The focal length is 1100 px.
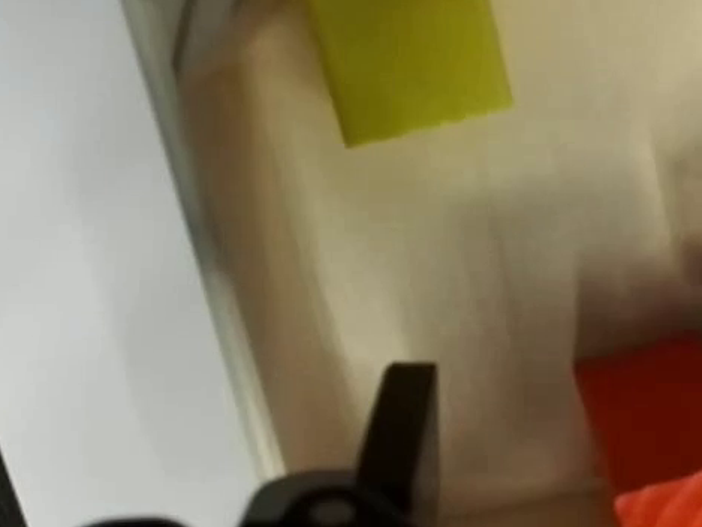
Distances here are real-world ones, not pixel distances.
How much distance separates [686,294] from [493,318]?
0.042 meters

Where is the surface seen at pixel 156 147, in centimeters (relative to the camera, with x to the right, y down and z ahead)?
(-3.8, -2.3, 22.6)

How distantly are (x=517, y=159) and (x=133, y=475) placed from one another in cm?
10.7

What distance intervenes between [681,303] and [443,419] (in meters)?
0.058

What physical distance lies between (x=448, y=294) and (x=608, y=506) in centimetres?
5.9

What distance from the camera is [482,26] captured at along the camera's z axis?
0.185 m

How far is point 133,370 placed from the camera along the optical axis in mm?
240

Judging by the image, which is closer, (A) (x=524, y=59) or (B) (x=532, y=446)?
(A) (x=524, y=59)

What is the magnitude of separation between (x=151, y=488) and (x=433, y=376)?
0.115 metres

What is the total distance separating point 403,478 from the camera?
0.127 metres

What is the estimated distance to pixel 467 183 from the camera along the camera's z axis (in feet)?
0.734

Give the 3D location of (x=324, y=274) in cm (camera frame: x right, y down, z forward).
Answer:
(-0.5, 0.2, 22.9)

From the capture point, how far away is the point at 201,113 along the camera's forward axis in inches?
6.76

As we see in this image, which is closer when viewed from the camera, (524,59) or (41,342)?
(524,59)

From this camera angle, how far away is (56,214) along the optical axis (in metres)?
0.231

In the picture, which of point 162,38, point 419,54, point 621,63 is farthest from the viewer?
point 621,63

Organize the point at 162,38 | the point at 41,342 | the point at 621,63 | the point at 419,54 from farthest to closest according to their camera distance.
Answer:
the point at 41,342 → the point at 621,63 → the point at 419,54 → the point at 162,38

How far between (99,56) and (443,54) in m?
0.073

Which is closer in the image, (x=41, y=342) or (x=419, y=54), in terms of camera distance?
(x=419, y=54)

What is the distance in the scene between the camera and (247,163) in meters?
0.193

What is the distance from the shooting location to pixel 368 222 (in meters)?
0.227

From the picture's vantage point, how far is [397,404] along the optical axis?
14.1 cm

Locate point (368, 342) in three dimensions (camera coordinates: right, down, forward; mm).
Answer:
(4, 17, 235)
